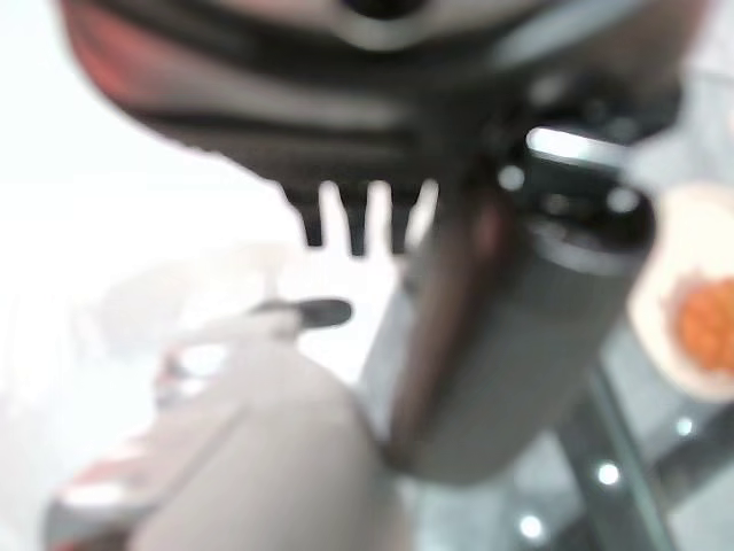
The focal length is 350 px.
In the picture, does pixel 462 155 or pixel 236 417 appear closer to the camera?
pixel 462 155

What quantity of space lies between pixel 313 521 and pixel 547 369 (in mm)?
74

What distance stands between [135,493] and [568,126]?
12.2cm

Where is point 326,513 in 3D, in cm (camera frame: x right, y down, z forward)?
(-1.6, 6.2, 9.6)

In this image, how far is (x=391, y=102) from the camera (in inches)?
1.79

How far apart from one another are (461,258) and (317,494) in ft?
0.258

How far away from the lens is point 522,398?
0.070m

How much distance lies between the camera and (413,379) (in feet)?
0.274

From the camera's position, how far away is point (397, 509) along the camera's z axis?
11.6cm

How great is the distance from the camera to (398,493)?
118 mm

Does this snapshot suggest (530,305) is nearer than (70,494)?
Yes

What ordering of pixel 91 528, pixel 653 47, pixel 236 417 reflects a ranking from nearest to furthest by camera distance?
pixel 653 47
pixel 91 528
pixel 236 417

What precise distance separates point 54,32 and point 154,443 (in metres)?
0.550

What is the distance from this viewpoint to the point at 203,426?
111 millimetres

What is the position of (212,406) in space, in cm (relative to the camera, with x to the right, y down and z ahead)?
(-5.8, 4.1, 12.0)

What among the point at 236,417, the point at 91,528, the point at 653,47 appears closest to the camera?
the point at 653,47

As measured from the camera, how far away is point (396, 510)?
11.5 cm

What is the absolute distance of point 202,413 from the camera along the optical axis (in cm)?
11.6

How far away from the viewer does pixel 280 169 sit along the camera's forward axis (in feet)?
0.220

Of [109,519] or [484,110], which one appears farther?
[109,519]

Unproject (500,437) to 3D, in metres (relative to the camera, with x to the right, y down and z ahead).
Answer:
(0.027, 0.034, 0.079)

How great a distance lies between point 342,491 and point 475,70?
0.106 m

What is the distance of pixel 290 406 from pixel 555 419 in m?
0.080
